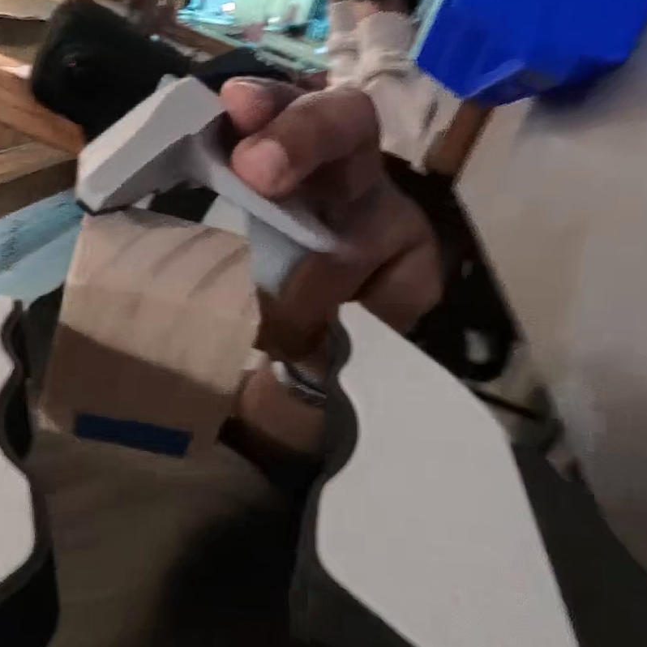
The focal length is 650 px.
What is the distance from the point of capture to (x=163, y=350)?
0.125 meters

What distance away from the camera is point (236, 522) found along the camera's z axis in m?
0.286

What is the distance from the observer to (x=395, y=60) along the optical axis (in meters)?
1.152

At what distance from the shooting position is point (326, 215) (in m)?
0.213

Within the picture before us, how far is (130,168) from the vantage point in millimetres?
135

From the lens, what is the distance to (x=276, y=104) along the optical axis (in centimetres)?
17.2

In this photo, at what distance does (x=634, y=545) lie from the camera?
21.9 cm

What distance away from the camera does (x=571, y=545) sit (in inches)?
3.34

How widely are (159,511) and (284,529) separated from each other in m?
0.062

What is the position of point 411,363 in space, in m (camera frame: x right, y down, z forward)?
(0.013, 0.007, 0.115)

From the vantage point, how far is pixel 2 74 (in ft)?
6.244

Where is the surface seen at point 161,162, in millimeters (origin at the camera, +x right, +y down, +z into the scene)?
(-38, -37, 144)

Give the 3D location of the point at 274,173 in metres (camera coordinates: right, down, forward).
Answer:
(-0.013, -0.036, 0.159)
